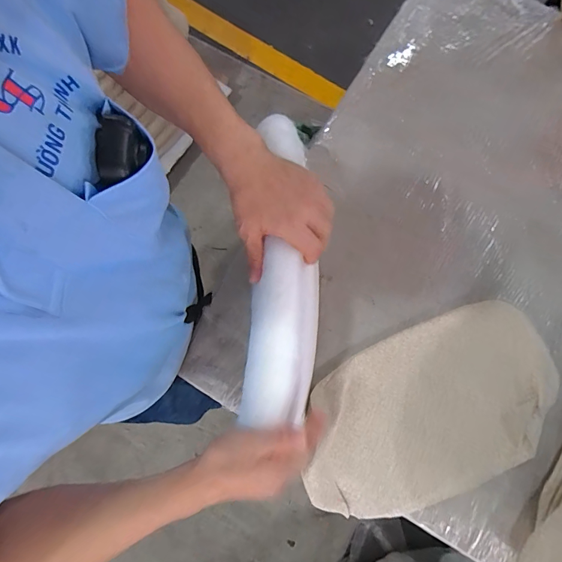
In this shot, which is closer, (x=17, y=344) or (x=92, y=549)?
(x=17, y=344)

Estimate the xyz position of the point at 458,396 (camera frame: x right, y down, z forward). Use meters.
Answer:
(0.296, 0.194, 0.617)

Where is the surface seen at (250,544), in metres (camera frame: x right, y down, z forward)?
(-0.099, 0.864, 1.211)

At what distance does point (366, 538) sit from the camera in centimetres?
124.8

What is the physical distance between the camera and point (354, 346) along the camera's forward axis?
623 millimetres

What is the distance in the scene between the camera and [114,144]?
0.827ft

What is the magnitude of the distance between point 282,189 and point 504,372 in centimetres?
49.7

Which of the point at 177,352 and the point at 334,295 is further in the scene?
the point at 334,295

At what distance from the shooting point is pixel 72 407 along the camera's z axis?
0.28m

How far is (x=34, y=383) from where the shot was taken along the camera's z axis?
0.777ft

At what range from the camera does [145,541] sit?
1.25 meters

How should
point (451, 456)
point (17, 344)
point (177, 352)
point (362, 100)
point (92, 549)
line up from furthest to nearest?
point (362, 100), point (451, 456), point (177, 352), point (92, 549), point (17, 344)

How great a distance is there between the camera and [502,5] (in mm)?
759

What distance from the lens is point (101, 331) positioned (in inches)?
11.31

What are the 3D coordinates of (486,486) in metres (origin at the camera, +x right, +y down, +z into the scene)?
(0.330, 0.330, 0.593)

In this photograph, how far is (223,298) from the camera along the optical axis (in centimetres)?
65.8

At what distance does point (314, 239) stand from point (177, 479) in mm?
298

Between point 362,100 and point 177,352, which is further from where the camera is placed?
point 362,100

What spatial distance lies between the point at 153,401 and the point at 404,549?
1.12 metres

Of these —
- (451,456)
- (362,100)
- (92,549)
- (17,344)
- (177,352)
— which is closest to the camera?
(17,344)

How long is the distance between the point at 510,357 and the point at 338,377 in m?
0.30

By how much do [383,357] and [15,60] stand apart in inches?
22.72

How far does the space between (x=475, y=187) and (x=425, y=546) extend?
1151mm
